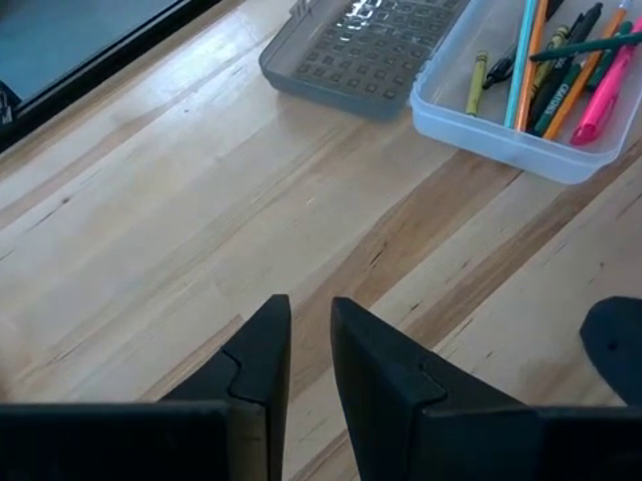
Query: Image question: is the orange pencil seen at column 520, row 120 up or down from the green pencil seen at column 615, row 42? Return JSON.
Result: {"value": "down"}
Query: Hey, the place where the light blue pencil seen at column 527, row 20 is: how would the green pencil seen at column 615, row 42 have to move to get there, in the camera's left/right, up/down and forward/back? Give it in millimeters. Count left and down and forward as positive. Return JSON.
Result: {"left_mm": 50, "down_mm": -28, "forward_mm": 24}
Query: is the orange pencil seen at column 520, row 120 right of my fingertips? Return JSON.
Result: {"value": true}
